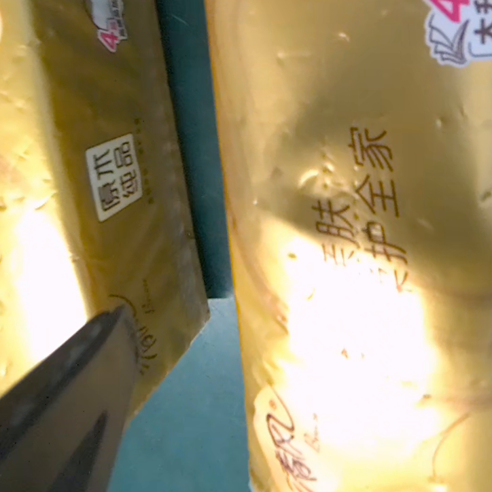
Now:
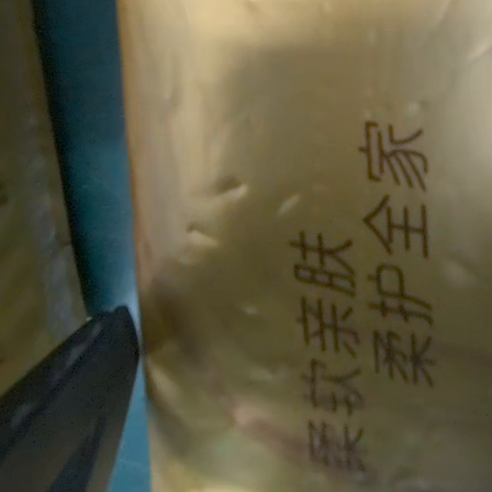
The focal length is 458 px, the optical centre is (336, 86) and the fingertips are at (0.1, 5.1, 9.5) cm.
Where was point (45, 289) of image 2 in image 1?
[177, 268]
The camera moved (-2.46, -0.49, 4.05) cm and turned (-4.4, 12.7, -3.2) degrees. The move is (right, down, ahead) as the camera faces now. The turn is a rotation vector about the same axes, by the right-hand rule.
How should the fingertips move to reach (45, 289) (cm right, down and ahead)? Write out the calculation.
Same point in image 1: (177, 268)
Lens distortion: small
With the camera's turn undone = (177, 268) rotated by (4.4, -12.7, 3.2) degrees = (48, 233)
Disparity in y = 233 - 289 = -56 px
Pixels from centre = 233 - 86 = 147 px
Depth = (focal length * move down - pixels from centre * move ahead) / disparity = (458 * (-0.49) - 147 * 4.05) / (-56) = (-224.42 - 595.35) / (-56) = -819.77 / (-56) = 14.6 cm
Right of the camera: about -9.3 cm
Down from the camera: about 6.1 cm
From the fingertips = (right, down, depth) - fingertips = (-9.3, 6.1, 14.6) - (0.1, 5.1, 9.5) = (-9.4, 1.0, 5.1) cm
Between the fingers? no
